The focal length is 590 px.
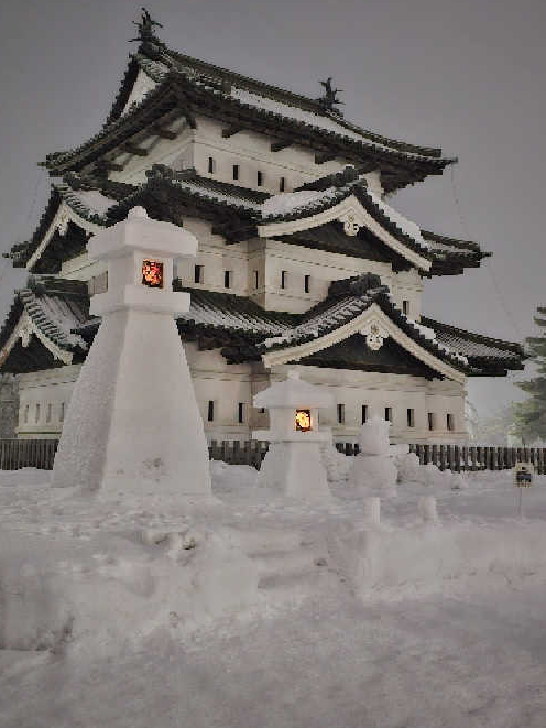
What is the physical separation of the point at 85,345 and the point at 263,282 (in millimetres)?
6031

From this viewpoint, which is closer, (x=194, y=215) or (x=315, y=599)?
(x=315, y=599)

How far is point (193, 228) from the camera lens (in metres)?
18.4

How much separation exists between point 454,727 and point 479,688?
23.1 inches

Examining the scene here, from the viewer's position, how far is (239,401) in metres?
18.3

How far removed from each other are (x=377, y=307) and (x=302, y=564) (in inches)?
503

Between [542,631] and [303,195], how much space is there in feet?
53.9

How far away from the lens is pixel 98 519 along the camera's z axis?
6297mm

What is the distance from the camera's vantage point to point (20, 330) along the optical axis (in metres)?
18.5

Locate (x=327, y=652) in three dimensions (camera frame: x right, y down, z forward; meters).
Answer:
(0.38, 2.04, 4.38)

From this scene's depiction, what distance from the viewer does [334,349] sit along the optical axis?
18.3m

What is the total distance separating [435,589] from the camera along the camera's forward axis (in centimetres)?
631

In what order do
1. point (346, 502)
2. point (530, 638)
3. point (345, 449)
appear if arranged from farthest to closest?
point (345, 449)
point (346, 502)
point (530, 638)

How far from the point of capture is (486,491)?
11770 mm

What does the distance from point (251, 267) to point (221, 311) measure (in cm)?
276

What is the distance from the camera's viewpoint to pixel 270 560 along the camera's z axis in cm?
580

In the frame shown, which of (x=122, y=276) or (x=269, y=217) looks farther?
(x=269, y=217)

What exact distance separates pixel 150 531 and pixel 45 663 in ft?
5.24

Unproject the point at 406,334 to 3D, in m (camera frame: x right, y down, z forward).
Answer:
(4.10, -0.99, 18.46)

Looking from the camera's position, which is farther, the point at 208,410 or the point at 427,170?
the point at 427,170

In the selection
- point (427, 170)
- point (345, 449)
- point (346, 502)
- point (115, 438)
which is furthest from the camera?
point (427, 170)

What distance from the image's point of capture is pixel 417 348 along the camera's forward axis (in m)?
18.7

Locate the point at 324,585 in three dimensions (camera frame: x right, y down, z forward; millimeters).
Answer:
(474, 2086, 5816)
